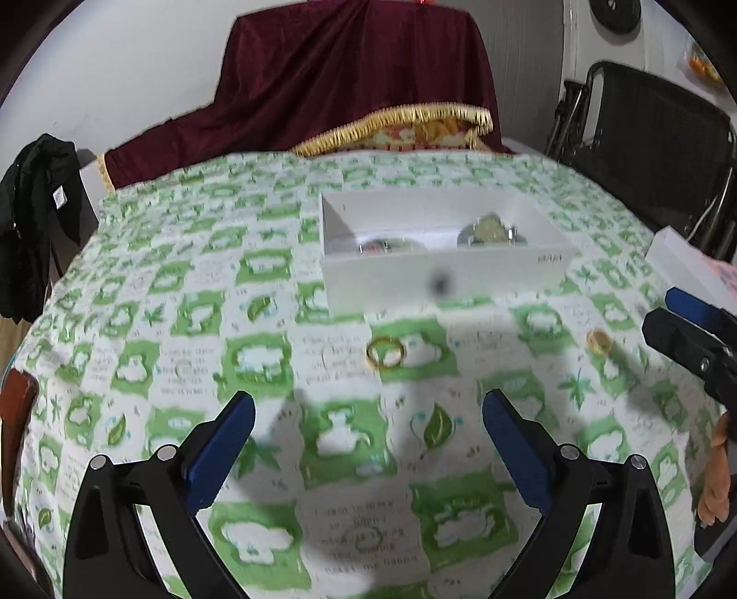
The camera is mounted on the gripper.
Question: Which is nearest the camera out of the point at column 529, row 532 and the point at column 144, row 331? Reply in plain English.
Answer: The point at column 529, row 532 is closer to the camera.

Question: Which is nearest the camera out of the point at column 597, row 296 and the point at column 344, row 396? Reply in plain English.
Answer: The point at column 344, row 396 is closer to the camera.

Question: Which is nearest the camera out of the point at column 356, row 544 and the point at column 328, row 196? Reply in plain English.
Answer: The point at column 356, row 544 is closer to the camera.

